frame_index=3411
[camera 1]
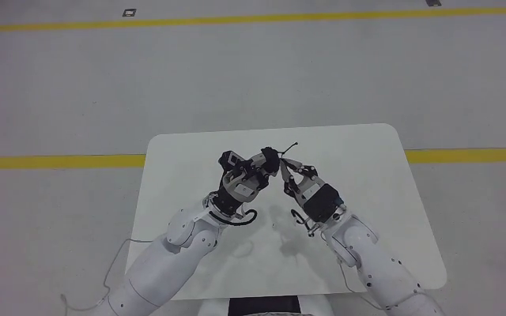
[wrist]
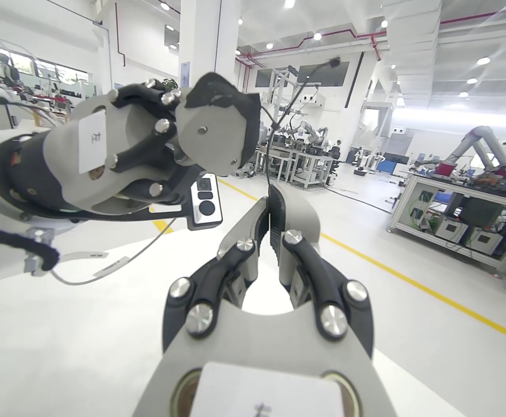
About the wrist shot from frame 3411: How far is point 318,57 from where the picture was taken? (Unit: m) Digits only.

6.18

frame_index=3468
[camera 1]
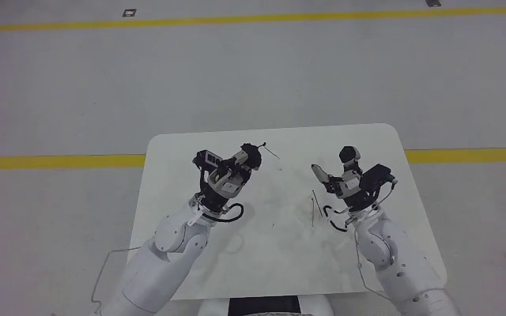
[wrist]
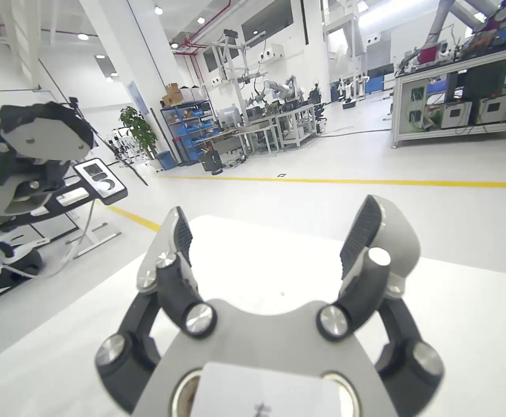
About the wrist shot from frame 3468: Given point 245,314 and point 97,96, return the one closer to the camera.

point 245,314

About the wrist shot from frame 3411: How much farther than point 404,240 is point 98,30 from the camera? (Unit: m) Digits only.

1.77

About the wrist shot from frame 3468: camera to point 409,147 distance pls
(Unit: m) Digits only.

2.56

